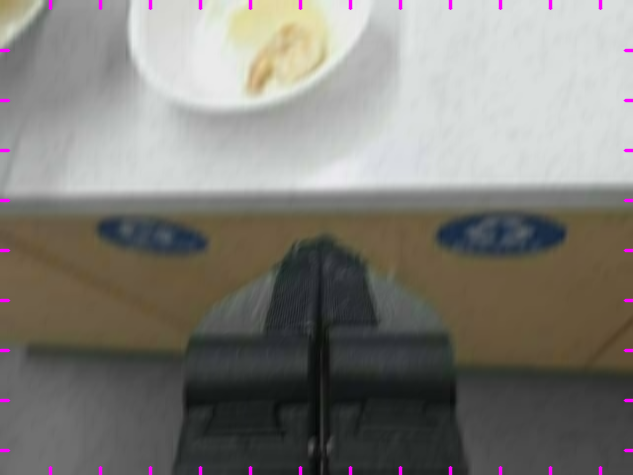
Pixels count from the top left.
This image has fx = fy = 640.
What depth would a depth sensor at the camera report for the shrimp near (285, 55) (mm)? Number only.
408
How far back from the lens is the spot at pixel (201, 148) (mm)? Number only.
411
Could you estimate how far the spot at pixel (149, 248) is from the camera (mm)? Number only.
581
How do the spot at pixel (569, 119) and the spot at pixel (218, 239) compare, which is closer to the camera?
spot at pixel (569, 119)
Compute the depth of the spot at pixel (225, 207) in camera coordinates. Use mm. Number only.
419
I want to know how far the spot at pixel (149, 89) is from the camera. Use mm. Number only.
430
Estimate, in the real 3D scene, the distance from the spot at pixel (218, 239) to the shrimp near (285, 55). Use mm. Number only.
194
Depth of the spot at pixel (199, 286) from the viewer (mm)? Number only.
706
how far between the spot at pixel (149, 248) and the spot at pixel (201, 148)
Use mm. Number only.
204
